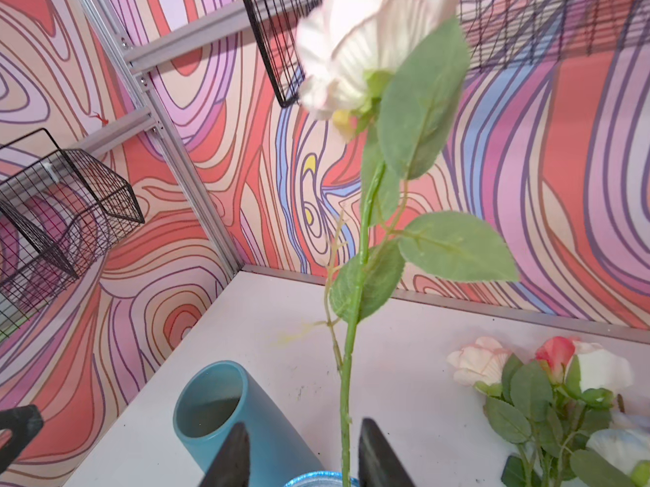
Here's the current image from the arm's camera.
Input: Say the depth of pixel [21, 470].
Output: It's 49.5 centimetres away.
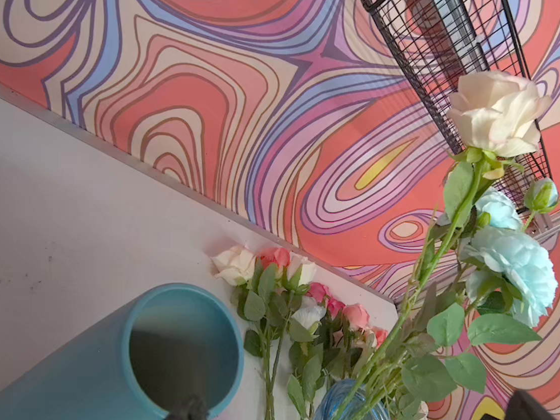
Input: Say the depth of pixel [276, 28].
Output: It's 44.9 centimetres away.
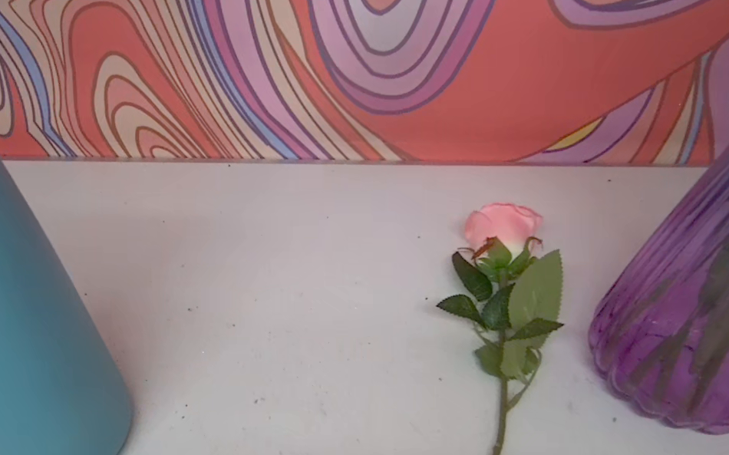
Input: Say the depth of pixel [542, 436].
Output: It's 35.3 centimetres away.
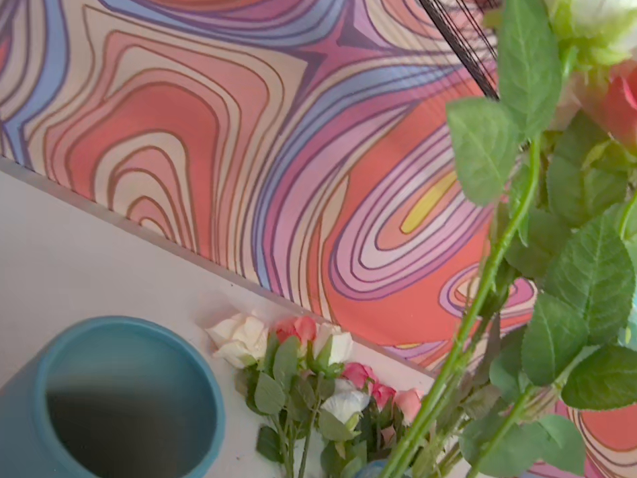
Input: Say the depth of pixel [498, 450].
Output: It's 21.8 centimetres away.
